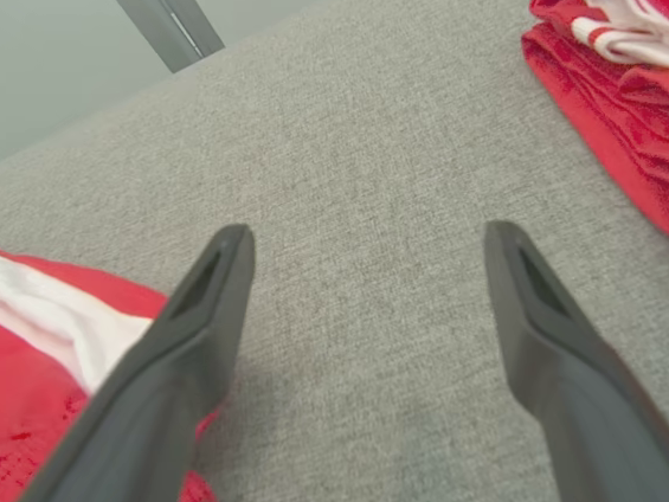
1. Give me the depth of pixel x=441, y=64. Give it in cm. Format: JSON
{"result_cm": 22.7}
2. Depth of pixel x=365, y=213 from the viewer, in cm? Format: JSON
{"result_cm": 18.9}
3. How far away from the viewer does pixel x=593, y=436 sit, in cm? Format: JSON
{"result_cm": 7.0}
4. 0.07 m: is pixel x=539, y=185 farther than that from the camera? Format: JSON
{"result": true}
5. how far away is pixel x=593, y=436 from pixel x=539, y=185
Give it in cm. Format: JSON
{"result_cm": 10.9}
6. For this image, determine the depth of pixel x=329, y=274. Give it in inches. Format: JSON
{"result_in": 7.1}
